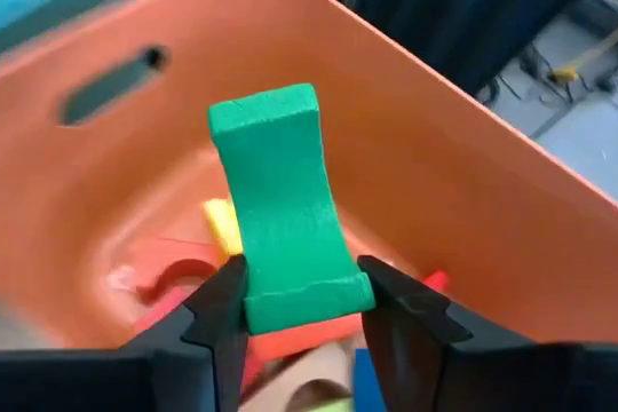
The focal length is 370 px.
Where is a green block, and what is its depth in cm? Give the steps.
Position in the image: (285, 206)
Edge pixels: (263, 92), (313, 321)
Size in the image = √((313 - 263)² + (321 - 92)²) = 234 px
True size ≈ 6.2 cm
Depth = focal length · true size / size in the image = 370 · 6.2 / 234 = 9.8 cm
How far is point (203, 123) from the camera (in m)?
0.229
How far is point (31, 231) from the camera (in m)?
0.157
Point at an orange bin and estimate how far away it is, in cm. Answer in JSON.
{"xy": [449, 149], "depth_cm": 17.1}
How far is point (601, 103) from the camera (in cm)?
123.4
